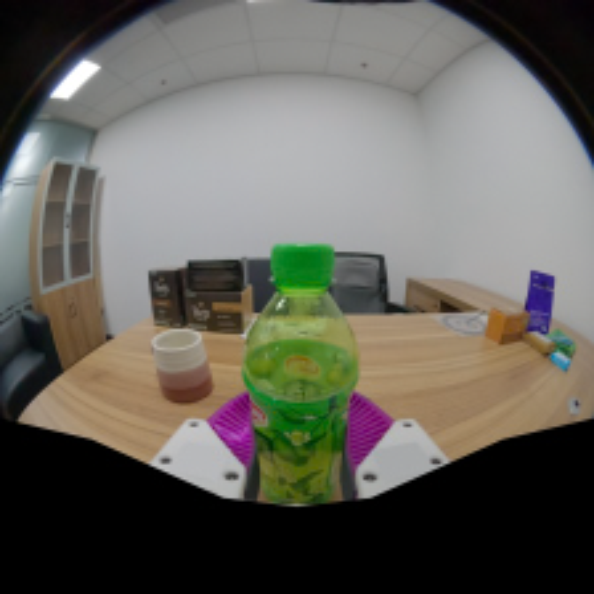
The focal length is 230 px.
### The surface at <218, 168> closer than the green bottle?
no

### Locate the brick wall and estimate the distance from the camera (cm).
I'd need a view that shows the brick wall, and this one doesn't.

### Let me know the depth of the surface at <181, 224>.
Depth: 157.9 cm.

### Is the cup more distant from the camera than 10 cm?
yes

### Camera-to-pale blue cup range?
There isn't a pale blue cup in this view.

